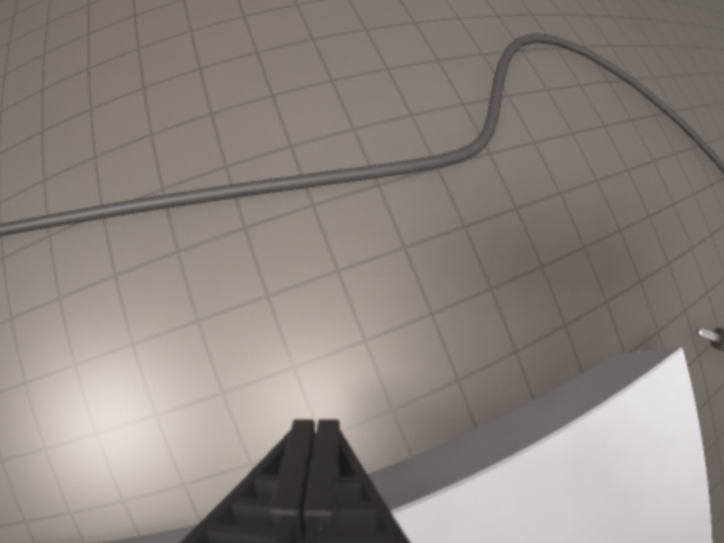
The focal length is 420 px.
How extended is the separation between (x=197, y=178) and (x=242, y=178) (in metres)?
0.016

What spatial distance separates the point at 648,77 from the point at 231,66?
22.0cm

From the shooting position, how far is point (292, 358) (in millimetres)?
124

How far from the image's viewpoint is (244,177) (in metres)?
0.134

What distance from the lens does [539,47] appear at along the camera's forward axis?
6.68 inches

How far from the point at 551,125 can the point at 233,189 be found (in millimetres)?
131

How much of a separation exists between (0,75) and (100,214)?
0.109m

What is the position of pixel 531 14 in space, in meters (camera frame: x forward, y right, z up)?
(0.175, 0.087, 0.132)

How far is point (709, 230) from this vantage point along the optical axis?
0.164 meters

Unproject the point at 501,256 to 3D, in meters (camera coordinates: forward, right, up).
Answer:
(0.141, 0.049, 0.005)

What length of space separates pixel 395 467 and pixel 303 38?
0.161 metres

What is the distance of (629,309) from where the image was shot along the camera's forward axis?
146mm

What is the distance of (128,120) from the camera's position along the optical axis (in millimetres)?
133

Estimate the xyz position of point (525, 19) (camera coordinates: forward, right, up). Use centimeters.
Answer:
(17.3, 8.2, 12.7)

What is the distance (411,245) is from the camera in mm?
137

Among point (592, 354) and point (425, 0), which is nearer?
point (592, 354)

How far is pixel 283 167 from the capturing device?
0.137 meters

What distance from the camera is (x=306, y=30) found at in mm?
152

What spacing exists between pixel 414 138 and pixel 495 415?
4.00 inches
